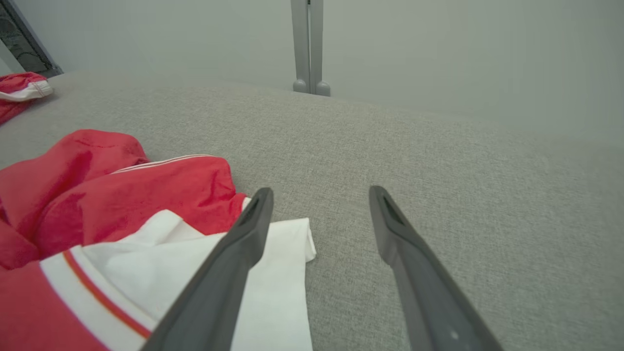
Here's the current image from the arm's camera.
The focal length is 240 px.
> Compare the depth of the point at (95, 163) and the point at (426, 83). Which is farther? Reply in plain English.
Seen from the camera, of the point at (95, 163) and the point at (426, 83) the further one is the point at (426, 83).
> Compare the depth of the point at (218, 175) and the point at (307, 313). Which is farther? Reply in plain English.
Seen from the camera, of the point at (218, 175) and the point at (307, 313) the further one is the point at (218, 175).
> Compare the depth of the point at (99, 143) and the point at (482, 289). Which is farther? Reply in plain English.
Seen from the camera, of the point at (99, 143) and the point at (482, 289) the further one is the point at (99, 143).
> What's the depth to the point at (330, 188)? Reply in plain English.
The range from the camera to the point at (330, 188) is 21.0 cm.
